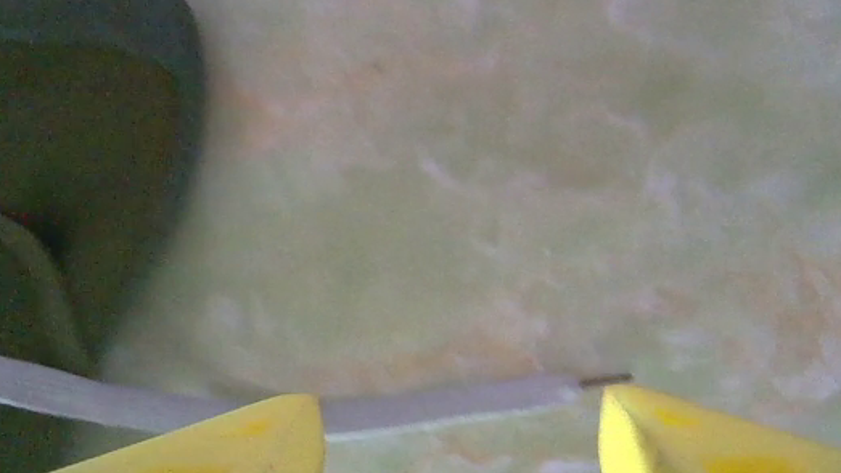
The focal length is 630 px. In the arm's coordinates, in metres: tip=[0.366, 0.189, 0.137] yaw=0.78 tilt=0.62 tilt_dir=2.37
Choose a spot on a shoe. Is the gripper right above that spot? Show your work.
Shoe: at (68, 76)
Where the gripper would land: (467, 349)
Error right in the image: about -0.116 m
Error up in the image: about 0.086 m
Image right, in the arm's axes = (cos(yaw), sin(yaw)) = (cos(0.78), sin(0.78)) = (0.711, 0.703)
Image up, in the arm's axes = (-sin(yaw), cos(yaw)) = (-0.703, 0.711)
Move = error right * image right + error up * image up = -0.116 * (0.711, 0.703) + 0.086 * (-0.703, 0.711) = (-0.143, -0.020) m
Goal = tip + move = (0.366, 0.189) + (-0.143, -0.020) = (0.223, 0.169) m
Distance to move = sqrt((-0.143)^2 + (-0.020)^2) = 0.144 m
Lined up (within 0.02 m)? 0.144 >= 0.02, so no
